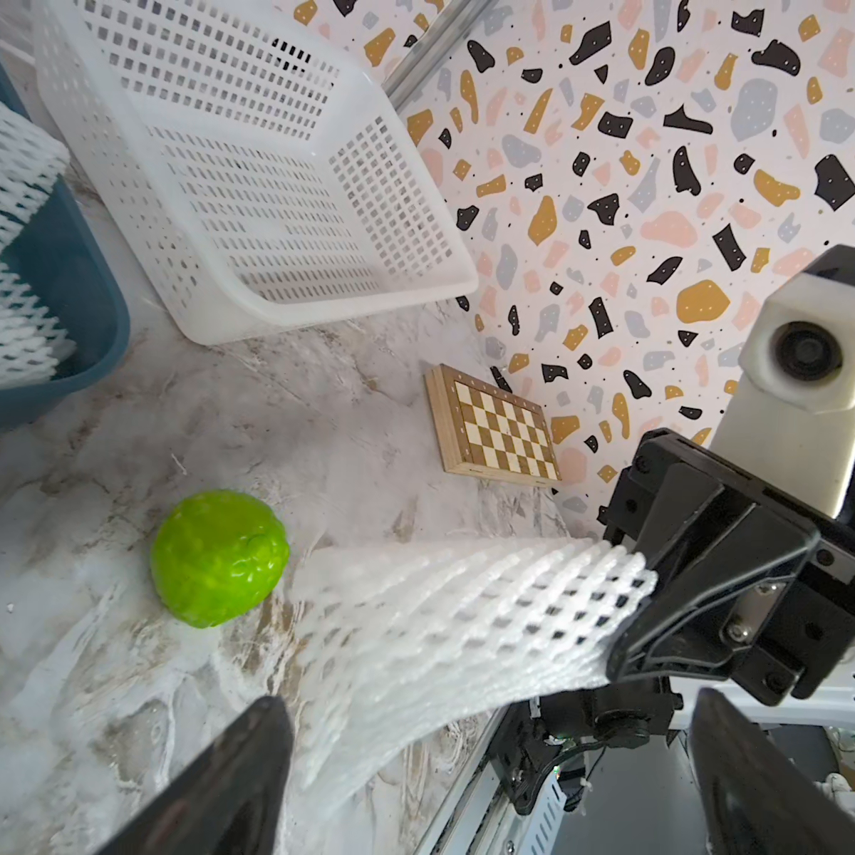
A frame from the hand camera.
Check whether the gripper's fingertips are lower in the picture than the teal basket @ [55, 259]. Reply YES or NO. YES
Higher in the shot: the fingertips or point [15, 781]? the fingertips
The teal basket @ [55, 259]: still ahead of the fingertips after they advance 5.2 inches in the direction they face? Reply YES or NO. YES
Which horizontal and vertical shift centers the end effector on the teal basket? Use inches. 9.3 inches to the left and 2.2 inches up
